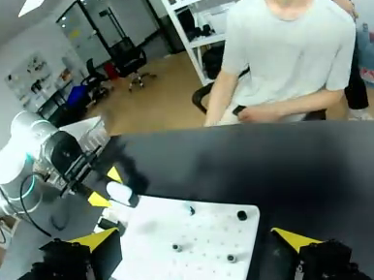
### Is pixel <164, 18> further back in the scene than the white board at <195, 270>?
Yes.

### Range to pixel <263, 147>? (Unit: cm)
About 33.8 centimetres.

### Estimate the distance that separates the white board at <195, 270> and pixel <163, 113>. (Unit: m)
About 2.107 metres.

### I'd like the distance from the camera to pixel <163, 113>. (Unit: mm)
About 2264 millimetres.

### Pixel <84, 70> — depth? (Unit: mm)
About 4679 millimetres.

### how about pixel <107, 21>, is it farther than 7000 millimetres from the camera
No.

